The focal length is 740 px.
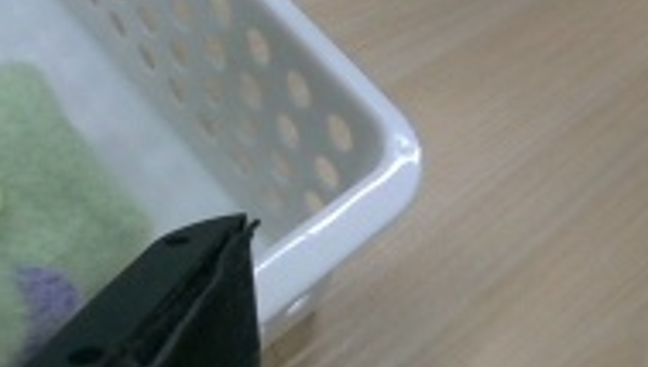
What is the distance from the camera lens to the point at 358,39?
0.29 metres

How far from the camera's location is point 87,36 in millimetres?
260

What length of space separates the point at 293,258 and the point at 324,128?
0.05 metres

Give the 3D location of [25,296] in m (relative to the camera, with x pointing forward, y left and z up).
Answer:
(0.173, 0.063, -0.025)

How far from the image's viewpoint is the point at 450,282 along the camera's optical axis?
233 millimetres

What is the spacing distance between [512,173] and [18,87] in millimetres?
156

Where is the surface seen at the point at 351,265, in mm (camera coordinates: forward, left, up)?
(231, -9, -25)

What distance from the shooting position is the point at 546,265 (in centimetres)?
24.2

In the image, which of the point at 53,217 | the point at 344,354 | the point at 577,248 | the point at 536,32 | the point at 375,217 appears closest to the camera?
the point at 375,217

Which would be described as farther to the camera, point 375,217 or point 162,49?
point 162,49

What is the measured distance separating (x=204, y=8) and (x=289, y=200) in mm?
53

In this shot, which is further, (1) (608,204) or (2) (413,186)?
(1) (608,204)

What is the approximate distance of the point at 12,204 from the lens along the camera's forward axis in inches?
7.39

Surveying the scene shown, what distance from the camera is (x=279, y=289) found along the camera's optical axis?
0.439ft

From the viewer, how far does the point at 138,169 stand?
23.7cm

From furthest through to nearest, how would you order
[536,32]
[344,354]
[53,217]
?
1. [536,32]
2. [344,354]
3. [53,217]

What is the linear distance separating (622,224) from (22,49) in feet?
0.69

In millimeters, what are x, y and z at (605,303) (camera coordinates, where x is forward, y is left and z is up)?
(237, -94, -40)

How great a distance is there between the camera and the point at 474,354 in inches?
8.67

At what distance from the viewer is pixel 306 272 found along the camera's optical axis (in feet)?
0.45

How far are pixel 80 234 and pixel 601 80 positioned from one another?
21.0cm

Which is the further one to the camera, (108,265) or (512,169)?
(512,169)
